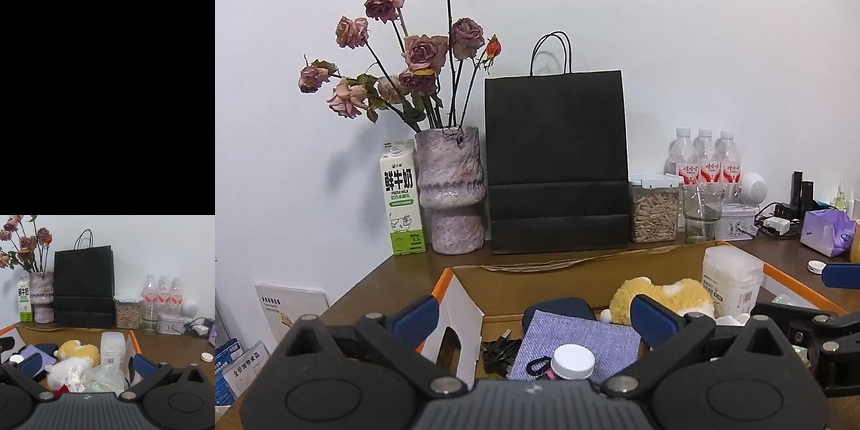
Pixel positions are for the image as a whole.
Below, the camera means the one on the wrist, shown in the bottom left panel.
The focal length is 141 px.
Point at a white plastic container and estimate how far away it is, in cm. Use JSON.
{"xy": [112, 347], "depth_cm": 23.3}
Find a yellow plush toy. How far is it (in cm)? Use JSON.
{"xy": [78, 352], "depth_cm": 26.7}
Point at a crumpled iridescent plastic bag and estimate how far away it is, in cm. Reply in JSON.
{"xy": [107, 379], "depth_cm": 16.2}
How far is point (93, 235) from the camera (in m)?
0.587
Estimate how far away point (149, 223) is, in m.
0.495
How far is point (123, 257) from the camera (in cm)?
58.2
